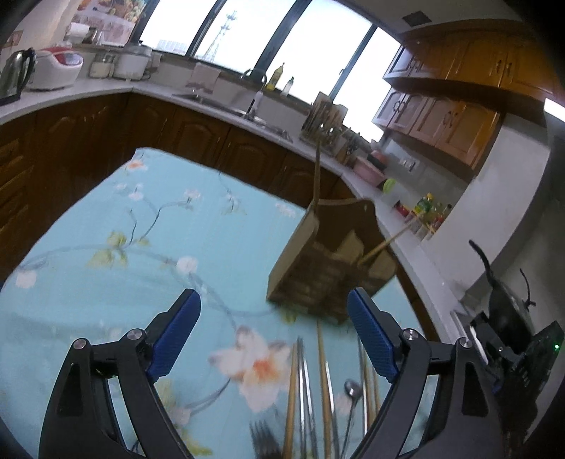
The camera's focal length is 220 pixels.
(1) Please estimate how far the spot at (429, 172) lies from the spot at (100, 275). [cm] Format: JSON
Solution: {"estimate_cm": 170}
(2) Please estimate how far the spot at (368, 317) lies from the spot at (254, 151). [cm] Format: JSON
Solution: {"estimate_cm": 121}
(3) Please estimate how far the spot at (182, 249) lies from the spot at (289, 250). [cm] Format: JSON
Solution: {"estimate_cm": 16}
(4) Which would the camera see as farther away: the spot at (368, 317) or the spot at (289, 250)? Format: JSON
Solution: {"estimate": "spot at (289, 250)"}
(5) how much farther is the spot at (254, 151) compared to the spot at (182, 249)
[cm] Format: JSON
Solution: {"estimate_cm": 88}
(6) How far away does the spot at (194, 346) sit from the point where this was shot, in cm? Format: JSON
Solution: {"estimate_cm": 20}
(7) Pick the farther one: the spot at (429, 172) or the spot at (100, 275). Format: JSON
Solution: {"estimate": "spot at (429, 172)"}
